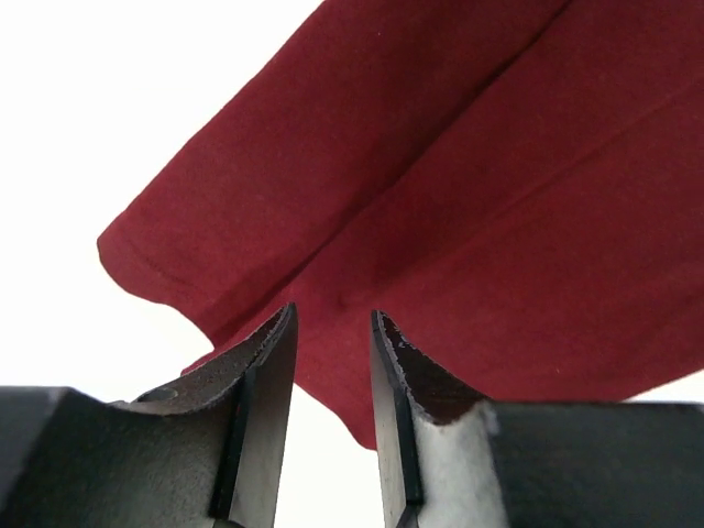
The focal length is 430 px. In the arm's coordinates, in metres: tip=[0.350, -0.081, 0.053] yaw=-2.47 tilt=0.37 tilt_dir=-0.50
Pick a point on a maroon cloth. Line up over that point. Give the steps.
Maroon cloth: pixel (477, 169)
Where the gripper would land: (349, 265)
Gap right in the picture ≈ 0.045 m
Gap up in the picture ≈ 0.044 m
Picture right, in the arm's axes = (cos(yaw), sin(yaw)) = (cos(-2.47), sin(-2.47)) = (-0.783, -0.622)
Picture up, in the arm's axes = (-sin(yaw), cos(yaw)) = (0.622, -0.783)
Move = gap right × picture right + gap up × picture up = 0.045 × (-0.783, -0.622) + 0.044 × (0.622, -0.783) = (-0.008, -0.062) m
Goal = tip + move = (0.350, -0.081) + (-0.008, -0.062) = (0.342, -0.143) m
Distance to move = √((-0.008)² + (-0.062)²) = 0.063 m
Lined up already (within 0.02 m)? 0.063 ≥ 0.02, so no
